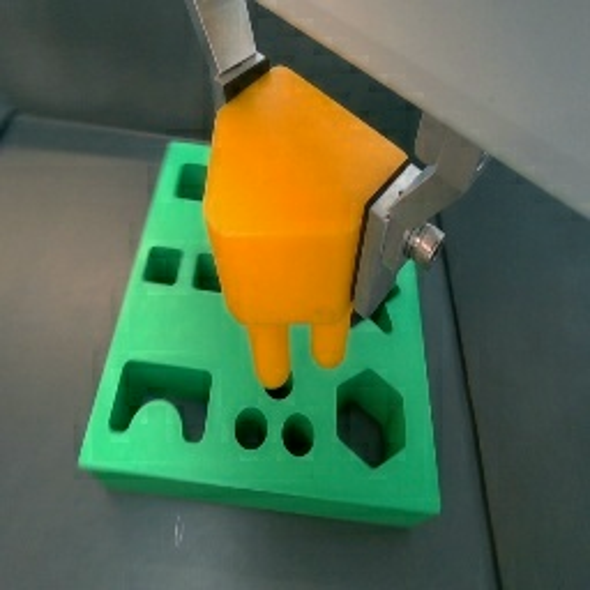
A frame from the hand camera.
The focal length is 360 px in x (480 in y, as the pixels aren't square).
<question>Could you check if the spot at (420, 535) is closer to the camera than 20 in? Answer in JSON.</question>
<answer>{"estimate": true}</answer>
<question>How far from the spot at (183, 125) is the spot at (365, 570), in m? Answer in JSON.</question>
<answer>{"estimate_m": 0.381}</answer>
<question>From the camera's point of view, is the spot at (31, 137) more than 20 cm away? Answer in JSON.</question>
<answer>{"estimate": true}</answer>
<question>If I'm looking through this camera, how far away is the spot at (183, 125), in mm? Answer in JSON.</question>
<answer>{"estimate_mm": 417}</answer>
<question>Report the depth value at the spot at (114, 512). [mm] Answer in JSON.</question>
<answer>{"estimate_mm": 255}</answer>
